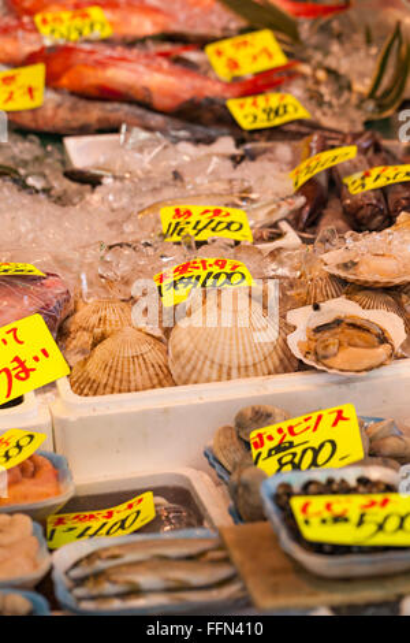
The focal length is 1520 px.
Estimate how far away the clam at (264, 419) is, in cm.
140.0
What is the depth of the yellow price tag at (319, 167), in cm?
180.5
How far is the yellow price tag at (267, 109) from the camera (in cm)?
205.3
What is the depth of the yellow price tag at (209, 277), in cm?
154.4
